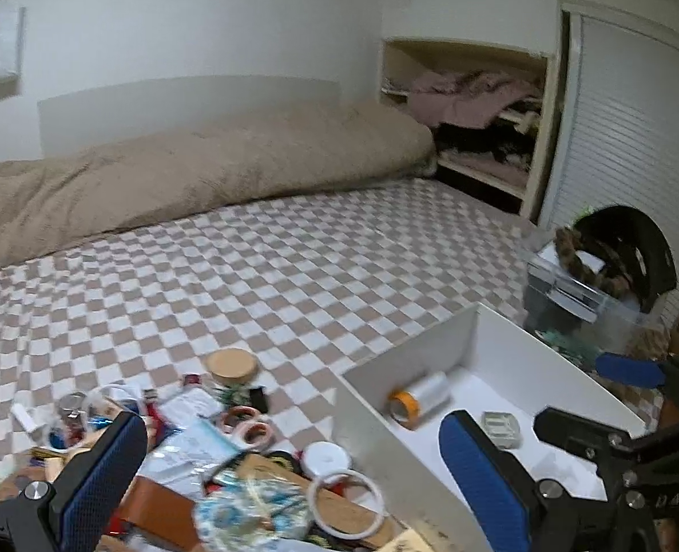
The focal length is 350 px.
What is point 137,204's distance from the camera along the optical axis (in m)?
0.792

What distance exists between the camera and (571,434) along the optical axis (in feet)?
0.558

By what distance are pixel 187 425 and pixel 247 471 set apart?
92mm

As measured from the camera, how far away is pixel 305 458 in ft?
1.100

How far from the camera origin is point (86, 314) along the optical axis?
1.657 ft

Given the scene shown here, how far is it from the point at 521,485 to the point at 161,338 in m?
0.533

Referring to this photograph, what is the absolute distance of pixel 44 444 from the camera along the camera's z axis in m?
0.285

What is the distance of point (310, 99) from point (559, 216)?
101.0cm

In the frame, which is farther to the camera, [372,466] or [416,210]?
[416,210]

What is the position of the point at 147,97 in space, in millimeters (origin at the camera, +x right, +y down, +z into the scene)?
(-588, -600, 911)

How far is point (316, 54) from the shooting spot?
47.39 inches

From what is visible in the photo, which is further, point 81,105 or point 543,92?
point 543,92

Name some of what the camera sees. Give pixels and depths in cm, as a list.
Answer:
- checked bedspread [179, 288]: 60.7 cm

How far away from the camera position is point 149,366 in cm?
43.6

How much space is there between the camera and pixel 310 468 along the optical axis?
0.325 meters

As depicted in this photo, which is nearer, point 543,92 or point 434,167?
point 543,92

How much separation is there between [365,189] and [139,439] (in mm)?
1161

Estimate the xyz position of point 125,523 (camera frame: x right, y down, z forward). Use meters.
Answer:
(-0.174, 0.206, 0.199)
